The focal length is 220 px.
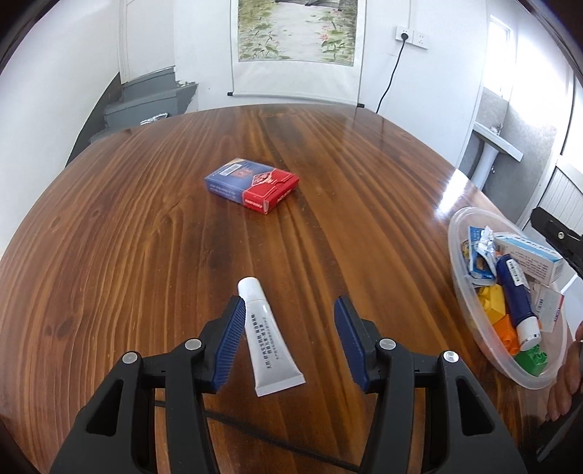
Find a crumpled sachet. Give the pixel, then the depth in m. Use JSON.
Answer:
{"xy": [478, 257], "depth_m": 0.141}

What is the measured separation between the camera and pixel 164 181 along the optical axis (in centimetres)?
26.8

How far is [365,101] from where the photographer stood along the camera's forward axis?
0.936m

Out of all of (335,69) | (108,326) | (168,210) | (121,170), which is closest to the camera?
(108,326)

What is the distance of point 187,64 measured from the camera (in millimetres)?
1003

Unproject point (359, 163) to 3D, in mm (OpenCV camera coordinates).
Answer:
(108, -120, 312)

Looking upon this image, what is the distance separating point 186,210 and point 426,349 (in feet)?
0.852

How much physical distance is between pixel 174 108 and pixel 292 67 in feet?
2.415

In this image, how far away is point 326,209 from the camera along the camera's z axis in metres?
0.231

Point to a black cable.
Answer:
(253, 430)

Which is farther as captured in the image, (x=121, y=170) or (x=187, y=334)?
(x=121, y=170)

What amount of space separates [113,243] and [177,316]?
0.419ft

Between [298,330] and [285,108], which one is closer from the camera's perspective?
[298,330]

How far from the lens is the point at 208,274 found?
0.557ft

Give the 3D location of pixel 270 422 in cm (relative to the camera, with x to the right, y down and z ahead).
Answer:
(-1.0, 10.3, 9.9)

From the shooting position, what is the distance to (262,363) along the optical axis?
116 millimetres

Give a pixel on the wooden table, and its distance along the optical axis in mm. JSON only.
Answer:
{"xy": [145, 255], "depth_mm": 179}

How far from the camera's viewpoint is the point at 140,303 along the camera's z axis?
14.6 centimetres

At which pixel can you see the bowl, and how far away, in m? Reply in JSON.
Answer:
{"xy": [455, 233], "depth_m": 0.166}

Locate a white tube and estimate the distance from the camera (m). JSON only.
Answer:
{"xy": [267, 350], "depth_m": 0.120}

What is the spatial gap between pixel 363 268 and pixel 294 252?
6.0cm

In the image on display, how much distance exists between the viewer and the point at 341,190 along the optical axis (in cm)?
25.8
